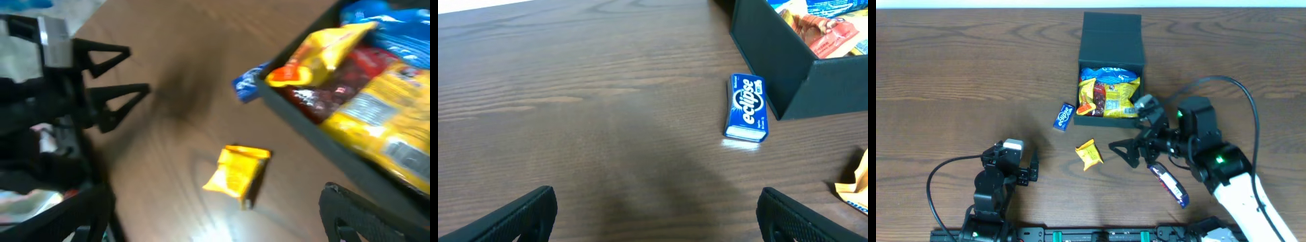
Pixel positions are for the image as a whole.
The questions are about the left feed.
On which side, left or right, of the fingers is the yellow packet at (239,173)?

right

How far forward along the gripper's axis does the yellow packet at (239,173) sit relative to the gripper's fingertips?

approximately 150 mm

